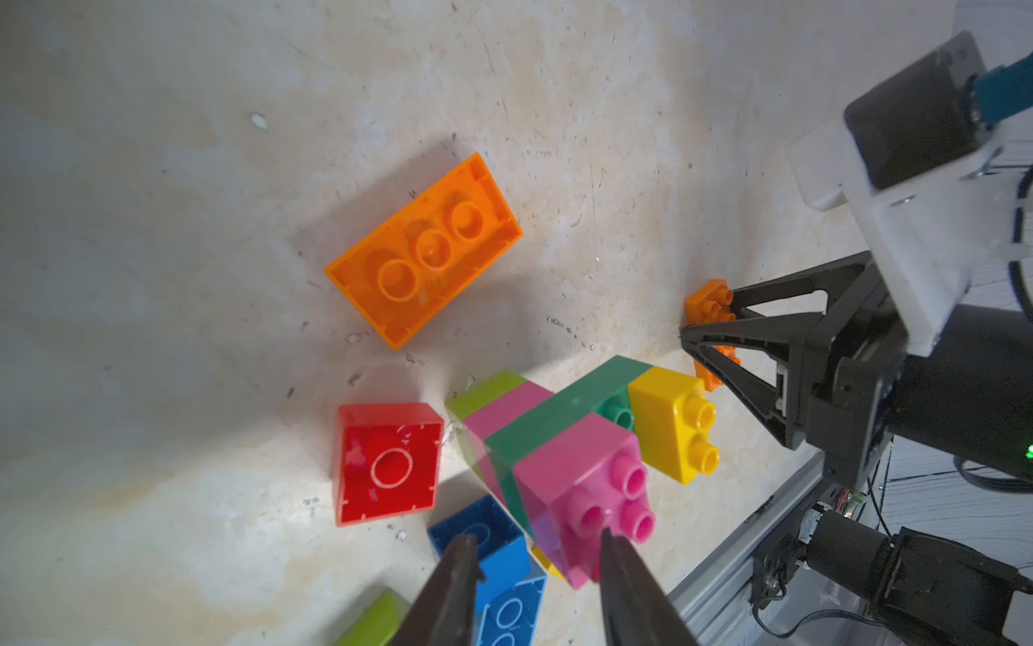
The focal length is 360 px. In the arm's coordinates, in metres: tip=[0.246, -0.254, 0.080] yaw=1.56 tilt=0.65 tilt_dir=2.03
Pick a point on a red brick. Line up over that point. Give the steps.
Red brick: at (389, 464)
Going straight down, the gripper lands at: (438, 445)
Error right in the picture ~ -0.023 m
Error up in the picture ~ 0.008 m (measured parallel to the ground, though from here the point appears below the landing spot)
Picture right, in the arm's axes = (cos(yaw), sin(yaw)) = (cos(1.56), sin(1.56)) = (0.011, 1.000)
Picture up, in the arm's axes = (-sin(yaw), cos(yaw)) = (-1.000, 0.011)
Move = error right * picture right + error up * picture up = -0.023 * (0.011, 1.000) + 0.008 * (-1.000, 0.011) = (-0.008, -0.023) m
New position = tip + move = (0.246, -0.254) + (-0.008, -0.023) = (0.238, -0.277) m
Length of the move = sqrt((-0.008)**2 + (-0.023)**2) = 0.024 m
Lined up to begin with (within 0.02 m)? 0.024 >= 0.02, so no
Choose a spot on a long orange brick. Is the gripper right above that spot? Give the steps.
Long orange brick: at (425, 252)
Going straight down, the gripper lands at: (438, 445)
Error right in the picture ~ -0.005 m
Error up in the picture ~ 0.073 m
Picture right, in the arm's axes = (cos(yaw), sin(yaw)) = (cos(1.56), sin(1.56)) = (0.011, 1.000)
Picture up, in the arm's axes = (-sin(yaw), cos(yaw)) = (-1.000, 0.011)
Move = error right * picture right + error up * picture up = -0.005 * (0.011, 1.000) + 0.073 * (-1.000, 0.011) = (-0.073, -0.004) m
New position = tip + move = (0.246, -0.254) + (-0.073, -0.004) = (0.173, -0.258) m
Length of the move = sqrt((-0.073)**2 + (-0.004)**2) = 0.073 m
Lined up (within 0.02 m)? 0.073 >= 0.02, so no
